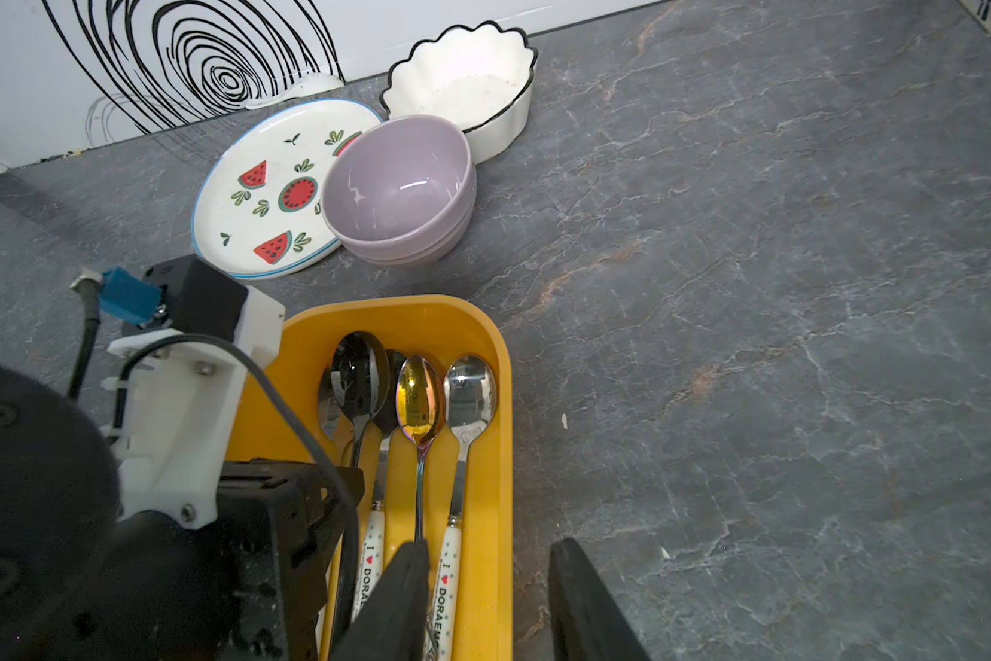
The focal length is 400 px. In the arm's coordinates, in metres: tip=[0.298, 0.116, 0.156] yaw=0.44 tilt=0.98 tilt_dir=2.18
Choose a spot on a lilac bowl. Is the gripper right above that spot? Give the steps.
Lilac bowl: pixel (401, 178)
Spot straight below the gripper: (554, 563)
Gap right in the picture ≈ -0.101 m
Gap up in the picture ≈ 0.257 m
Picture right, in the arm's axes = (cos(yaw), sin(yaw)) = (cos(0.44), sin(0.44)) = (0.905, 0.426)
Picture up, in the arm's axes = (-sin(yaw), cos(yaw)) = (-0.426, 0.905)
Move = gap right × picture right + gap up × picture up = -0.101 × (0.905, 0.426) + 0.257 × (-0.426, 0.905) = (-0.201, 0.190) m
Goal = tip + move = (0.298, 0.116) + (-0.201, 0.190) = (0.097, 0.306) m
Distance to move = √((-0.201)² + 0.190²) = 0.277 m
Lined up (within 0.02 m)? 0.277 ≥ 0.02, so no
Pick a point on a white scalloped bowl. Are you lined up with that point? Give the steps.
White scalloped bowl: pixel (464, 79)
Spot straight below the gripper: (554, 563)
Gap right in the picture ≈ -0.057 m
Gap up in the picture ≈ 0.394 m
Picture right, in the arm's axes = (cos(yaw), sin(yaw)) = (cos(0.44), sin(0.44)) = (0.905, 0.426)
Picture up, in the arm's axes = (-sin(yaw), cos(yaw)) = (-0.426, 0.905)
Move = gap right × picture right + gap up × picture up = -0.057 × (0.905, 0.426) + 0.394 × (-0.426, 0.905) = (-0.219, 0.332) m
Goal = tip + move = (0.298, 0.116) + (-0.219, 0.332) = (0.079, 0.448) m
Distance to move = √((-0.219)² + 0.332²) = 0.398 m
Lined up (within 0.02 m)? 0.398 ≥ 0.02, so no
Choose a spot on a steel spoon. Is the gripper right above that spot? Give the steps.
Steel spoon: pixel (421, 402)
Spot straight below the gripper: (554, 563)
Gap right in the picture ≈ -0.076 m
Gap up in the picture ≈ 0.083 m
Picture right, in the arm's axes = (cos(yaw), sin(yaw)) = (cos(0.44), sin(0.44)) = (0.905, 0.426)
Picture up, in the arm's axes = (-sin(yaw), cos(yaw)) = (-0.426, 0.905)
Move = gap right × picture right + gap up × picture up = -0.076 × (0.905, 0.426) + 0.083 × (-0.426, 0.905) = (-0.104, 0.043) m
Goal = tip + move = (0.298, 0.116) + (-0.104, 0.043) = (0.194, 0.159) m
Distance to move = √((-0.104)² + 0.043²) = 0.113 m
Lined up (within 0.02 m)? 0.113 ≥ 0.02, so no
